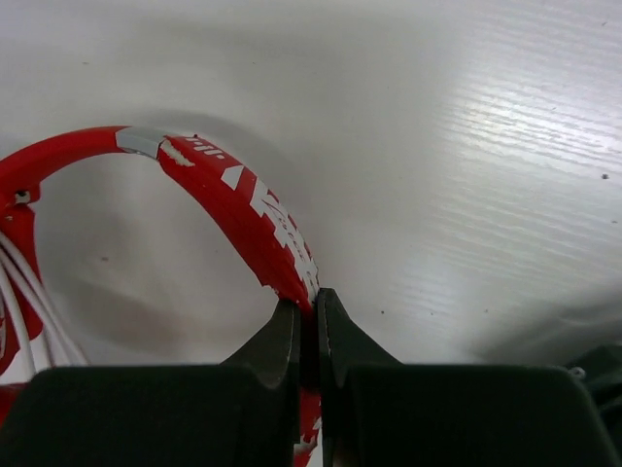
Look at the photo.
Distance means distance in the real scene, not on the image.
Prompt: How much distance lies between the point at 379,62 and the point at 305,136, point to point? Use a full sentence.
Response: The estimated distance from the point at 305,136 to the point at 379,62 is 0.05m.

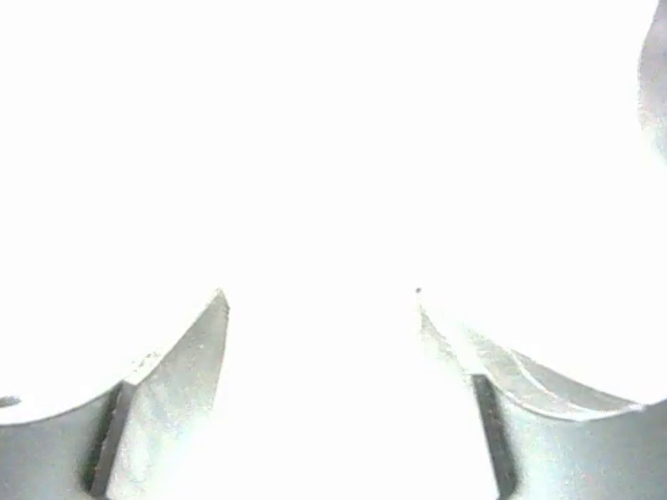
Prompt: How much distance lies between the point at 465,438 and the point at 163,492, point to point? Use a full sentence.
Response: The estimated distance from the point at 163,492 to the point at 465,438 is 0.06m.

